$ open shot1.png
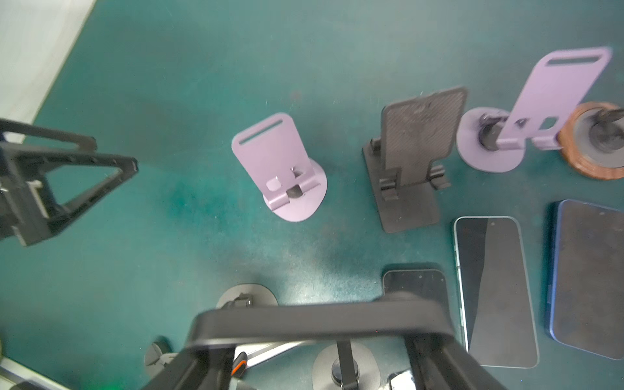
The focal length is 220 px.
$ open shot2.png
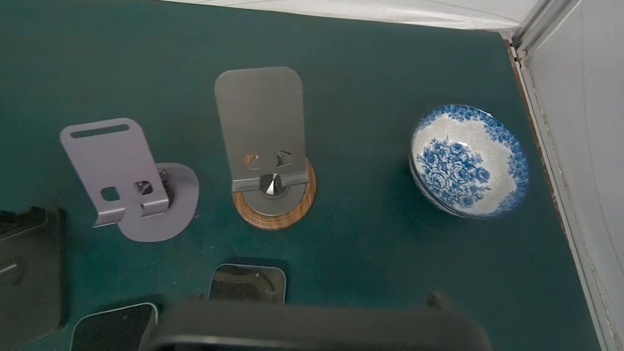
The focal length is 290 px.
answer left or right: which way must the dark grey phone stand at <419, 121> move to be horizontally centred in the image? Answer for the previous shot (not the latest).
left
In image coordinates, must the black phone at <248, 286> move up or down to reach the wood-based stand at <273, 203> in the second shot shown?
up
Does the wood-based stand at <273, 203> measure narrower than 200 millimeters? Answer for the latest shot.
yes
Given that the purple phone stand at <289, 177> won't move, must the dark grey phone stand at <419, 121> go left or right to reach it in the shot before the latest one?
left
